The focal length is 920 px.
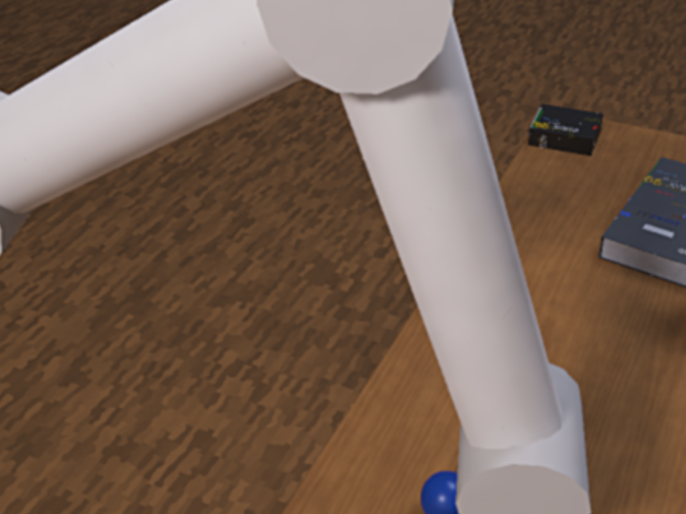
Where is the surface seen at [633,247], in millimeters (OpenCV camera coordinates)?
(298, -9, 919)

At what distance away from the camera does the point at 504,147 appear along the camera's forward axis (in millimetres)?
2846

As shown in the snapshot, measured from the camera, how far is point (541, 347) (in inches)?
19.09

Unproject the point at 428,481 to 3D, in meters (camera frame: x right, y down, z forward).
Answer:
(0.065, 0.169, 0.699)

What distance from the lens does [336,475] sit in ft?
2.469

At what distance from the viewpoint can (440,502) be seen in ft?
2.246

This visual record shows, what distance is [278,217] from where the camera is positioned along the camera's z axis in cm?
261.3

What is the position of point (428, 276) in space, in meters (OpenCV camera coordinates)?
(0.041, 0.009, 0.437)

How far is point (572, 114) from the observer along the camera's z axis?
1138 millimetres

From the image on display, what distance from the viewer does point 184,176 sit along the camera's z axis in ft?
9.215

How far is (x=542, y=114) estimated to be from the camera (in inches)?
44.95

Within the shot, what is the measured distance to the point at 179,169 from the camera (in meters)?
2.844
